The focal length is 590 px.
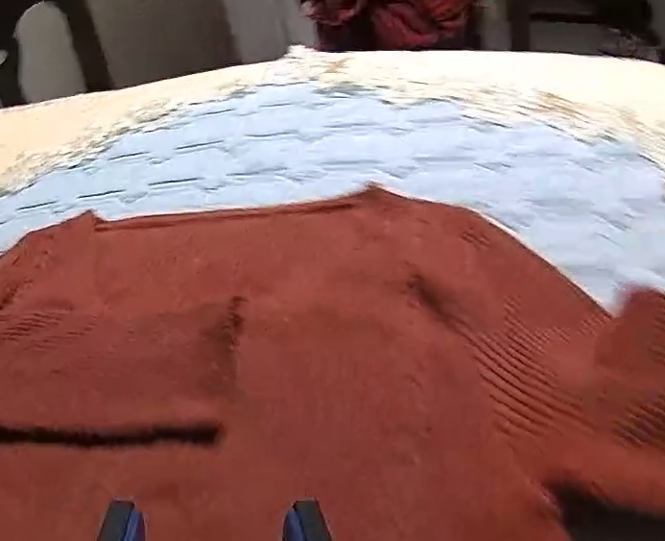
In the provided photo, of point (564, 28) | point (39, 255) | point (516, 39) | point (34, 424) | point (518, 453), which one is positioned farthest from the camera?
point (564, 28)

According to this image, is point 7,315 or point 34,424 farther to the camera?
point 7,315

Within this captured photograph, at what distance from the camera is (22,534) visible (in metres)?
0.192

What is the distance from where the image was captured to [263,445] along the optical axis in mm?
216

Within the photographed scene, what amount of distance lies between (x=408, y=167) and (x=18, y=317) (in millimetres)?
255

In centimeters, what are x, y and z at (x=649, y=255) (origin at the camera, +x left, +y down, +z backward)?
(-17.0, -1.5, -28.4)

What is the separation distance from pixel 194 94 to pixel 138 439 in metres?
0.415

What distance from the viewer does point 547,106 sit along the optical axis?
431 millimetres

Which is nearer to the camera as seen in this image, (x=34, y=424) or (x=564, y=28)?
(x=34, y=424)

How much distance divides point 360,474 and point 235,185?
242 millimetres

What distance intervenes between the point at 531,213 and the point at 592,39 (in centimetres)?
309.7

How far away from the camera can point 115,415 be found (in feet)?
0.778

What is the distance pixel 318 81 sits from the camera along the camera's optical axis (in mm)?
525

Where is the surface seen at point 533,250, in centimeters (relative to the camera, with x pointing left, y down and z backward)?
(-10.5, -1.3, -29.7)

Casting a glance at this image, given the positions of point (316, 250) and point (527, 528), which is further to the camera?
point (316, 250)

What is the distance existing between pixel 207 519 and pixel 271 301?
117mm

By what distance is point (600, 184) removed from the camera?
1.114 ft

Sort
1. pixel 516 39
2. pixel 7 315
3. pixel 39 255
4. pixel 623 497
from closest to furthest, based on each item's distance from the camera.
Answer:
1. pixel 623 497
2. pixel 7 315
3. pixel 39 255
4. pixel 516 39

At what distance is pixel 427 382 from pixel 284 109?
12.78 inches

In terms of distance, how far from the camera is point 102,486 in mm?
208

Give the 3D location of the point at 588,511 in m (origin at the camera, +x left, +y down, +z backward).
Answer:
(-0.091, 0.076, -0.178)

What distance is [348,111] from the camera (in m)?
0.463

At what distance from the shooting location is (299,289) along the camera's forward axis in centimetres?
28.6
